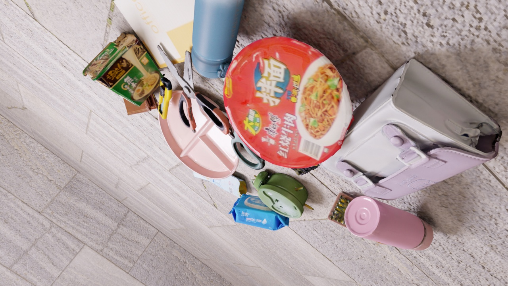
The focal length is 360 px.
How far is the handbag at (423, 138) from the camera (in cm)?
49.5
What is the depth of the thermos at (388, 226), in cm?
63.7
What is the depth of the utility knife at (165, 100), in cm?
75.8
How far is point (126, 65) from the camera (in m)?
0.671
